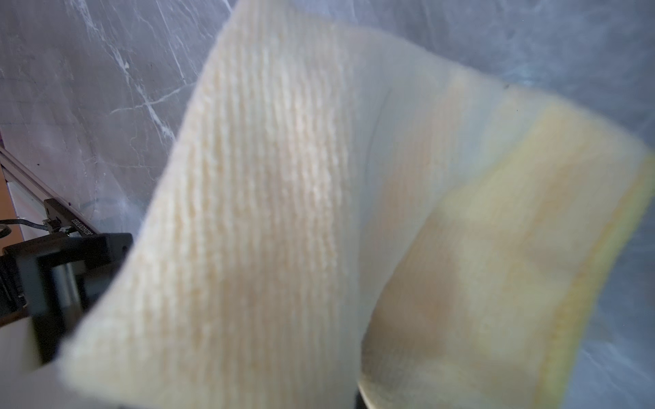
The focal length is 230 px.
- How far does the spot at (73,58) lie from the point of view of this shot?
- 22.3 cm
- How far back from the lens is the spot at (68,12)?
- 20.8 cm
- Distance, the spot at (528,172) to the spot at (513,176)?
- 0.5 cm
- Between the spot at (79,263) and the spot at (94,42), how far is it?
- 20.5 cm
